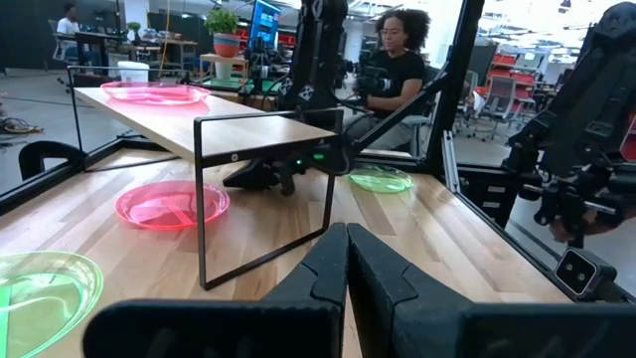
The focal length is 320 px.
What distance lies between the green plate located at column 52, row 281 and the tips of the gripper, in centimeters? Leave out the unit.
36.2
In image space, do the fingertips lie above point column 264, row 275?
yes
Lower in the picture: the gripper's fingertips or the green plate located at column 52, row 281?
the green plate located at column 52, row 281
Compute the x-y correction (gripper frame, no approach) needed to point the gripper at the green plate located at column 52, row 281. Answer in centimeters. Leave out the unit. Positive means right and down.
[-28.2, 15.0]
